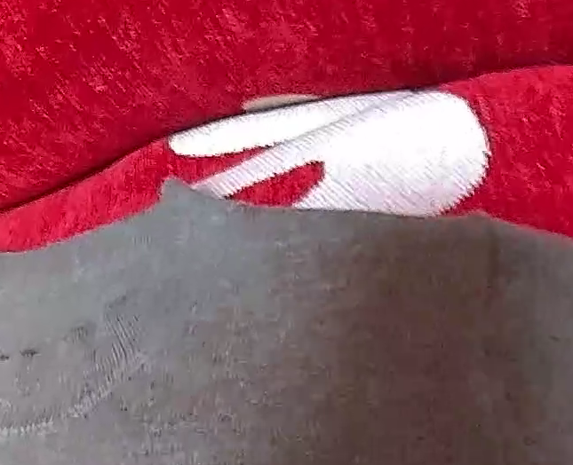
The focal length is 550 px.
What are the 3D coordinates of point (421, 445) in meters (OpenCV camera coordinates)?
(0.030, 0.049, 0.117)

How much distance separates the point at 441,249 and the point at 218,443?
0.080m

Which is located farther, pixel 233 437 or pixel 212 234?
pixel 212 234

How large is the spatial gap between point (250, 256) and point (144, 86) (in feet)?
0.363

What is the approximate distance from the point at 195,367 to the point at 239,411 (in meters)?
0.021

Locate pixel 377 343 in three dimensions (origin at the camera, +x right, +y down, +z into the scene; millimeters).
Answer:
(23, 29, 138)

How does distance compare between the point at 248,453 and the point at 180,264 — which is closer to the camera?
the point at 248,453

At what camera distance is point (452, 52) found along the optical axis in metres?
0.212

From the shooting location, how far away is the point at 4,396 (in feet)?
0.600

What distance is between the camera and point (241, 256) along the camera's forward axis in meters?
0.176

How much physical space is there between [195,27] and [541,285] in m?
0.166

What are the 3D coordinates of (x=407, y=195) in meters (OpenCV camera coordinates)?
(0.039, -0.012, 0.177)

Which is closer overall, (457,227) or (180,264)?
(457,227)

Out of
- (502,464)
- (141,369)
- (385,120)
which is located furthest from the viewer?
(385,120)

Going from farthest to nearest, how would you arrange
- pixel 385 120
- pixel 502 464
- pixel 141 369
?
pixel 385 120
pixel 141 369
pixel 502 464

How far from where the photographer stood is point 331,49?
0.219m

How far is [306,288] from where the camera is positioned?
6.22 inches

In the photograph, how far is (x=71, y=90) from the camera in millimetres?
238

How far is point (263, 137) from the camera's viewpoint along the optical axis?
228 millimetres

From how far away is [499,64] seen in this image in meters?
0.209

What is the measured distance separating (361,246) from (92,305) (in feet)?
0.330

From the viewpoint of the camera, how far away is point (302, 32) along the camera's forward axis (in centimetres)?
21.3

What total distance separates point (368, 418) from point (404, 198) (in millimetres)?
78
